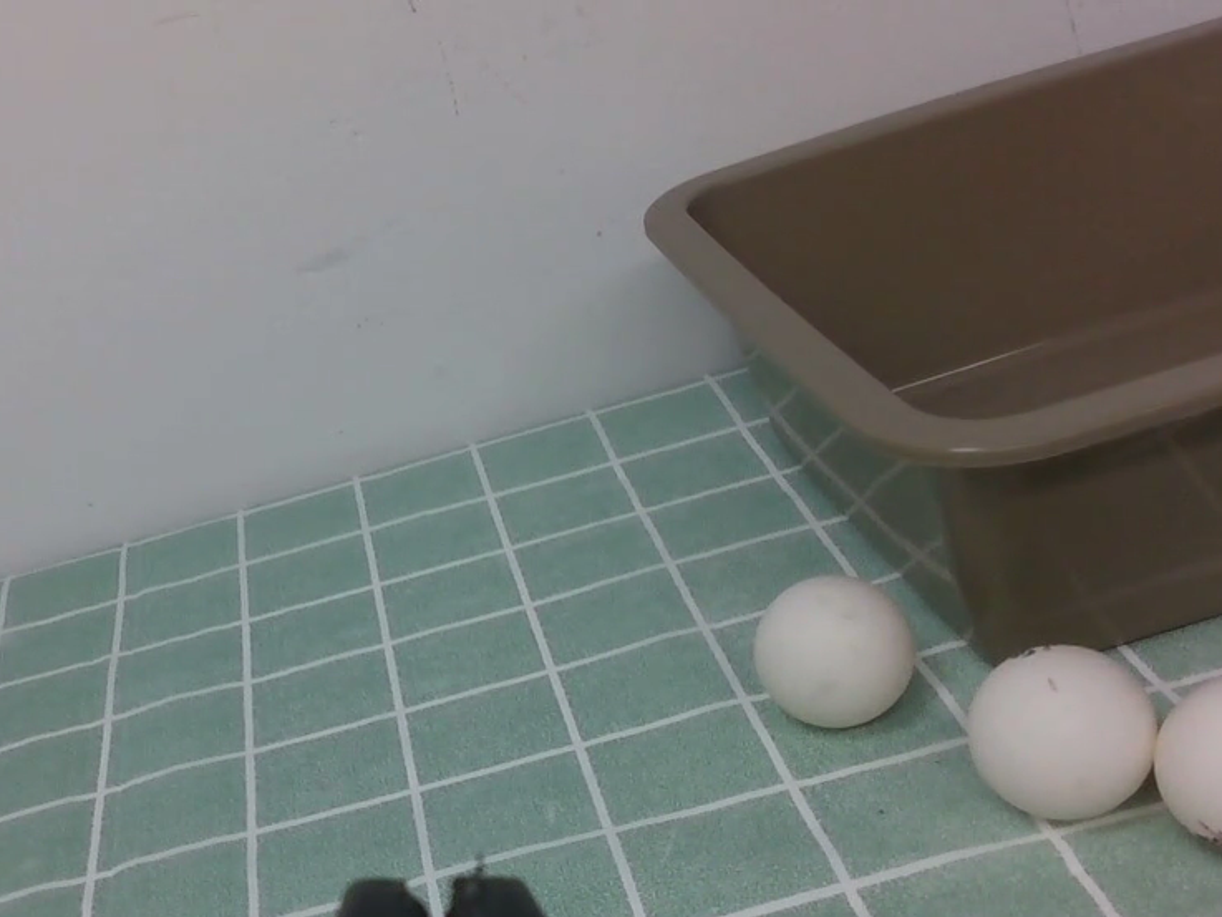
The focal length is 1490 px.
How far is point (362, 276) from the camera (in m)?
0.56
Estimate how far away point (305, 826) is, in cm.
41.8
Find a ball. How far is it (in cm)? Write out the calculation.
Position in the image: (834, 632)
Endpoints: (753, 653), (914, 653)
Span in pixels = 914 - 753 = 161 px
True span ≈ 4.0 cm
Distance from the camera = focal length × true span / span in pixels = 1490 × 4.0 / 161 = 37.0 cm
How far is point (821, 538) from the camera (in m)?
0.48
